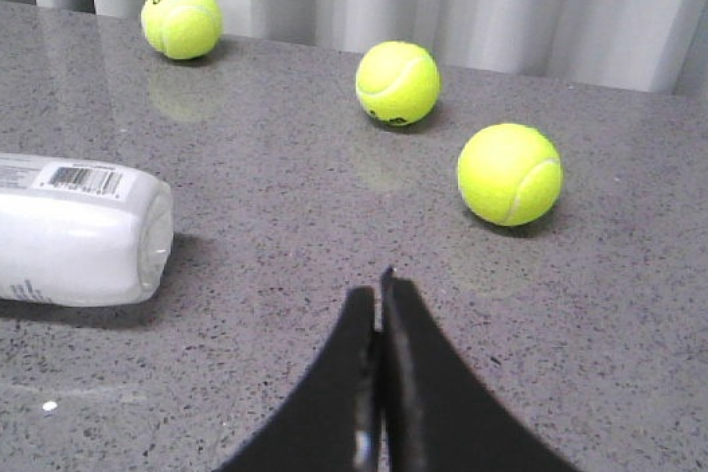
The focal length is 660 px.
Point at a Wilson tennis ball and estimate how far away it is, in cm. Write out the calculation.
Position in the image: (396, 80)
Endpoints: (356, 83), (439, 83)
Apparent size = 439 − 356 = 83 px
Actual size ≈ 6.6 cm
Depth = focal length × actual size ÷ apparent size = 660 × 6.6 ÷ 83 = 52.5 cm
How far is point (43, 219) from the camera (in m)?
0.308
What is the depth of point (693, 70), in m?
0.665
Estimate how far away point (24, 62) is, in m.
0.572
